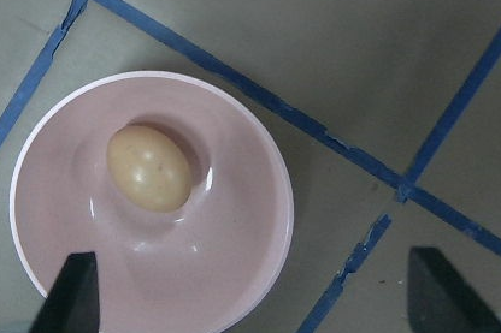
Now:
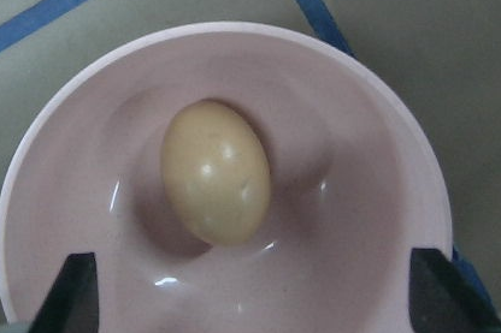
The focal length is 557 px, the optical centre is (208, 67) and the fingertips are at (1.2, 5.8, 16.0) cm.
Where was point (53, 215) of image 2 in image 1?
[60, 238]
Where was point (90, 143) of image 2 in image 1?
[67, 186]
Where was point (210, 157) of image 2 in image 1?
[137, 161]
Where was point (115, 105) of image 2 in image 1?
[69, 155]
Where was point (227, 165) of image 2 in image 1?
[149, 162]
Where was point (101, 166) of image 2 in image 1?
[82, 195]
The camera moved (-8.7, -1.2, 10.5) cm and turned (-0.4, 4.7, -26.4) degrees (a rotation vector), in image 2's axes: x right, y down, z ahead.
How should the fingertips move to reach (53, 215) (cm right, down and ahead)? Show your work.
Same point in image 1: (60, 238)
Lens distortion: small
With the camera's turn undone = (60, 238) rotated by (0.4, -4.7, 26.4) degrees = (-51, 143)
Shift in x = -51 − 53 = -104 px
Pixels from centre = -51 − 208 = -259 px
Depth = (focal length × move right − pixels from centre × move ahead) / shift = (557 × (-8.7) − (-259) × 10.5) / (-104) = (-4845.9 − (-2719.5)) / (-104) = -2126.4 / (-104) = 20.4 cm
Right of the camera = (x − centre x) × depth / focal length = (53 − 208) × 20.4 / 557 = -5.7 cm
Down from the camera = (y − centre y) × depth / focal length = (215 − 67) × 20.4 / 557 = 5.4 cm
From the fingertips = (right, down, depth) − fingertips = (-5.7, 5.4, 20.4) − (1.2, 5.8, 16.0) = (-6.9, -0.4, 4.4) cm
Would closing now pinch that exact spot? no
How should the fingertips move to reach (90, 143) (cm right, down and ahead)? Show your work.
Same point in image 1: (67, 186)
Lens distortion: small
With the camera's turn undone = (67, 186) rotated by (0.4, -4.7, 26.4) degrees = (-20, 98)
Shift in x = -20 − 90 = -110 px
Pixels from centre = -20 − 208 = -228 px
Depth = (focal length × move right − pixels from centre × move ahead) / shift = (557 × (-8.7) − (-228) × 10.5) / (-110) = (-4845.9 − (-2394)) / (-110) = -2451.9 / (-110) = 22.3 cm
Right of the camera = (x − centre x) × depth / focal length = (90 − 208) × 22.3 / 557 = -4.7 cm
Down from the camera = (y − centre y) × depth / focal length = (143 − 67) × 22.3 / 557 = 3.0 cm
From the fingertips = (right, down, depth) − fingertips = (-4.7, 3.0, 22.3) − (1.2, 5.8, 16.0) = (-5.9, -2.8, 6.3) cm
Would closing now pinch that exact spot? no
